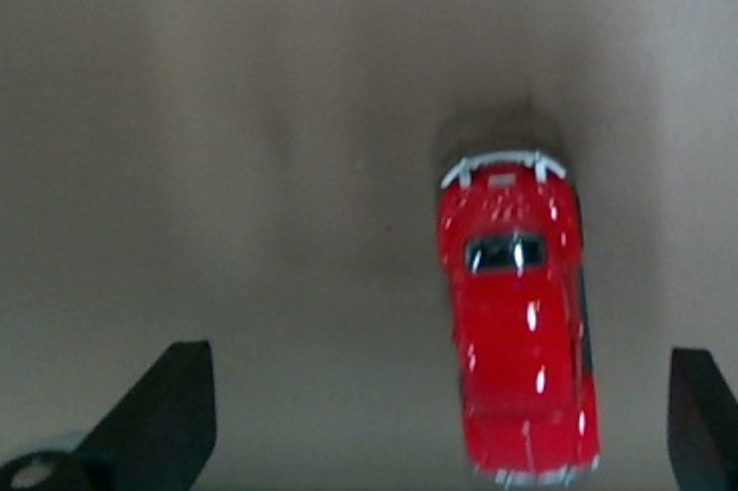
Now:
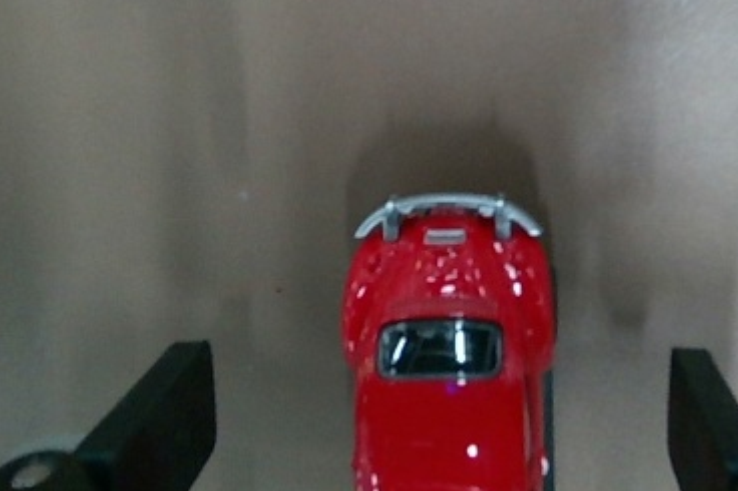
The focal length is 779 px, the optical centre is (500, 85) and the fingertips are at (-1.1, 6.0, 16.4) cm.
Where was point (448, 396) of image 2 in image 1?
[513, 289]
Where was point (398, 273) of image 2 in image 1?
[472, 208]
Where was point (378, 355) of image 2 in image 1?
[464, 263]
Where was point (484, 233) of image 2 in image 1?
[528, 178]
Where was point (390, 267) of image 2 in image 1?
[467, 205]
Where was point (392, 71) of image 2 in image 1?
[455, 70]
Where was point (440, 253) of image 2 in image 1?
[499, 193]
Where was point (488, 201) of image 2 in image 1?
[529, 155]
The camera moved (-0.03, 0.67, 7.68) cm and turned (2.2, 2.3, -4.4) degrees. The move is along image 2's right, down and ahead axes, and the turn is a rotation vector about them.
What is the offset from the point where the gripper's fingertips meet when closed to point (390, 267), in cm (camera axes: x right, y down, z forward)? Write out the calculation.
Match in image 1: (467, 205)
Lens distortion: small
With the camera's turn undone = (467, 205) rotated by (-2.2, -2.3, 4.4) degrees = (425, 232)
Disparity in x = 425 - 390 = 35 px
Pixels from centre = 425 - 500 = -75 px
Depth = (focal length · move right - pixels from centre · move ahead) / disparity = (779 · (-0.03) - (-75) · 7.68) / 35 = (-23.37 - (-576)) / 35 = 552.63 / 35 = 15.8 cm
Right of the camera = (x - centre x) · depth / focal length = (390 - 500) · 15.8 / 779 = -2.2 cm
Down from the camera = (y - centre y) · depth / focal length = (267 - 85) · 15.8 / 779 = 3.7 cm
Offset = (right, down, depth) - fingertips = (-2.2, 3.7, 15.8) - (-1.1, 6.0, 16.4) = (-1.1, -2.3, -0.6) cm
Between the fingers? no
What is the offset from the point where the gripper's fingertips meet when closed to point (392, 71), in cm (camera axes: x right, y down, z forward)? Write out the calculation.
Match in image 1: (455, 70)
Lens distortion: small
With the camera's turn undone = (455, 70) rotated by (-2.2, -2.3, 4.4) degrees = (424, 95)
Disparity in x = 424 - 392 = 32 px
Pixels from centre = 424 - 500 = -76 px
Depth = (focal length · move right - pixels from centre · move ahead) / disparity = (779 · (-0.03) - (-76) · 7.68) / 32 = (-23.37 - (-583.68)) / 32 = 560.31 / 32 = 17.5 cm
Right of the camera = (x - centre x) · depth / focal length = (392 - 500) · 17.5 / 779 = -2.4 cm
Down from the camera = (y - centre y) · depth / focal length = (71 - 85) · 17.5 / 779 = -0.3 cm
Offset = (right, down, depth) - fingertips = (-2.4, -0.3, 17.5) - (-1.1, 6.0, 16.4) = (-1.3, -6.3, 1.1) cm
Between the fingers? no
